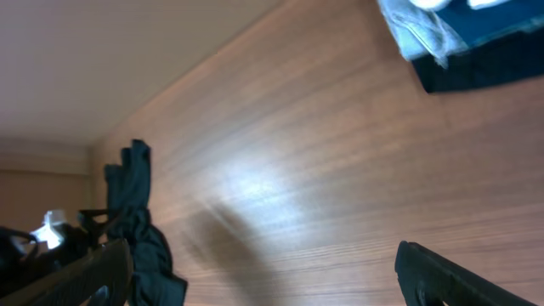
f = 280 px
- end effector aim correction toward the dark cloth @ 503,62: Right: 31.0 centimetres, up: 2.9 centimetres.
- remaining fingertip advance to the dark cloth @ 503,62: 31.1 centimetres.
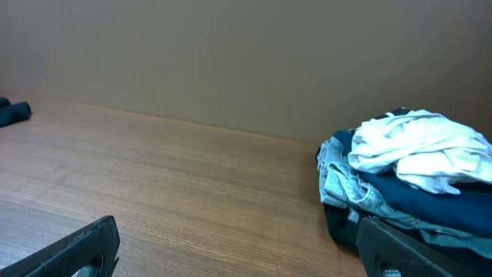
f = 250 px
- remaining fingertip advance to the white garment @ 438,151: 22.4 centimetres.
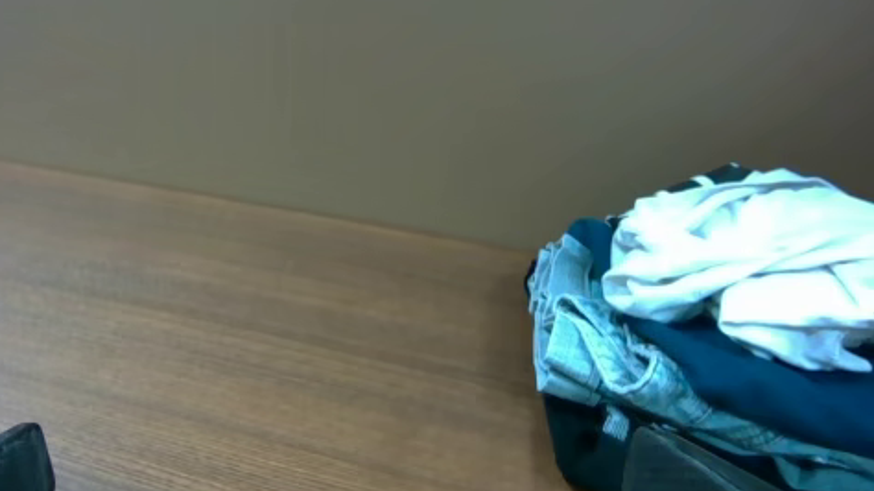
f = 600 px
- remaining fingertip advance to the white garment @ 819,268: 22.4 centimetres.
